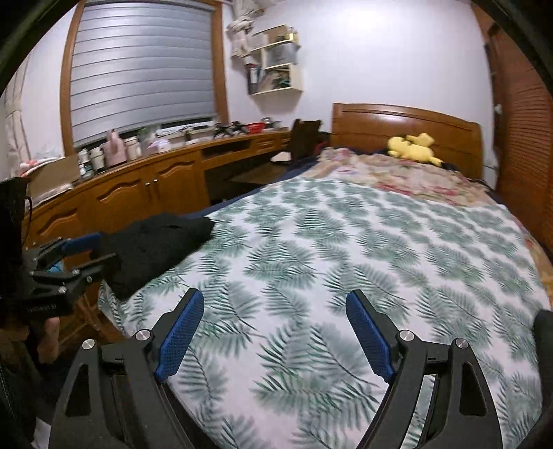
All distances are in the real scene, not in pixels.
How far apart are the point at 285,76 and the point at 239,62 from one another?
1.787ft

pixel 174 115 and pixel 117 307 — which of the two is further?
pixel 174 115

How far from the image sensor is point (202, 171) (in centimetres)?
128.8

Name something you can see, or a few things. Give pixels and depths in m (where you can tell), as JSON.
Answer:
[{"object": "leaf-patterned sheet", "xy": [346, 259], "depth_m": 0.393}, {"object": "folded black garment", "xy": [159, 242]}]

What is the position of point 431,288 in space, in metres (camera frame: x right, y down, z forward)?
(0.263, 0.091, 0.292)

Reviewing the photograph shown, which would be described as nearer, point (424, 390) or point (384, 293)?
point (424, 390)

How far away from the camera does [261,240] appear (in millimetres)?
474

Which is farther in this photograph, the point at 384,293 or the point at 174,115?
the point at 174,115

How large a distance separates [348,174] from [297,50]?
1563 millimetres

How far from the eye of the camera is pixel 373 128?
1.460 m

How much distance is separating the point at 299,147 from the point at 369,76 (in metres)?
0.965

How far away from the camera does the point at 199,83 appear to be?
1497mm

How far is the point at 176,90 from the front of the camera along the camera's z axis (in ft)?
4.432

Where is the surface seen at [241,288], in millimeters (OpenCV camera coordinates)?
(-55, 85, 333)

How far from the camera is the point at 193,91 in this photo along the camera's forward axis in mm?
1479

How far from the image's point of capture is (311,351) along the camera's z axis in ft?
0.738

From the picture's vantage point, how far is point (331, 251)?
42.0 cm

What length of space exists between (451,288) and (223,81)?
2.211 meters
